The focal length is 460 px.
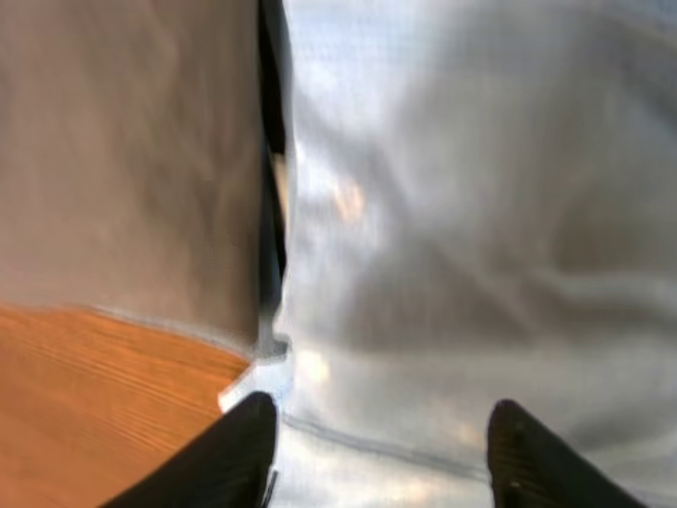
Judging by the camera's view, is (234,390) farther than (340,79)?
Yes

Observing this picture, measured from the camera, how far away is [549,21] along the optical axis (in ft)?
0.335

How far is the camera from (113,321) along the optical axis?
0.249 metres

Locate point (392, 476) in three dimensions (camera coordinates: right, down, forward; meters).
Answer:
(0.021, 0.084, 0.171)

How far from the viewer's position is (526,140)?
112 millimetres

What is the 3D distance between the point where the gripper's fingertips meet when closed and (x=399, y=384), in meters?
0.065

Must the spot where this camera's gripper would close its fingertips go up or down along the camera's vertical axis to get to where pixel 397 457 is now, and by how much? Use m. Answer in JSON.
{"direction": "down", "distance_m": 0.042}

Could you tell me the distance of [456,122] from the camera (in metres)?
0.121

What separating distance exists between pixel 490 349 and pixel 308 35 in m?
0.109

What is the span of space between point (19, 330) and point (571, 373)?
334mm

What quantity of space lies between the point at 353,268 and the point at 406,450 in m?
0.070

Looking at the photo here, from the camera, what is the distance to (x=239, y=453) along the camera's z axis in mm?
75

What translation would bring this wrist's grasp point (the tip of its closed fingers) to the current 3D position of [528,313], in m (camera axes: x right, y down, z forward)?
(0.045, -0.017, 0.030)

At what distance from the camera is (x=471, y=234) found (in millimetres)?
127

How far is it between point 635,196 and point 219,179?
10.4 cm

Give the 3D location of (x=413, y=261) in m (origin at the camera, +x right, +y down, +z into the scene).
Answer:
(0.024, 0.002, 0.140)

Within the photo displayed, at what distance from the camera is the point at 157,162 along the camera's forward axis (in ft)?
0.382

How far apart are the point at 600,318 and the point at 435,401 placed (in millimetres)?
62

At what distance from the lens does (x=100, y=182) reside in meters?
0.117

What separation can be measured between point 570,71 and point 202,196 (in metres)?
0.096

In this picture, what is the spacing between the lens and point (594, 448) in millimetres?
125

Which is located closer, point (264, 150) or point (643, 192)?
point (643, 192)

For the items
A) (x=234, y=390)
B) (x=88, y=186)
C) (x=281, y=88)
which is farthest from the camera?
(x=234, y=390)

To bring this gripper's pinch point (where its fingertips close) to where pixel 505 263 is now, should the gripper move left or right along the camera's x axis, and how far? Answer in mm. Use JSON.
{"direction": "right", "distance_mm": 38}

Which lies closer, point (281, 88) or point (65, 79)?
point (65, 79)

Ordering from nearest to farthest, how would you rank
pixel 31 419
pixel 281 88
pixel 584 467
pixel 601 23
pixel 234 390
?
pixel 584 467 → pixel 601 23 → pixel 281 88 → pixel 234 390 → pixel 31 419

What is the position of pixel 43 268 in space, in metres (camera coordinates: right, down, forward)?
(-0.080, 0.004, 0.133)
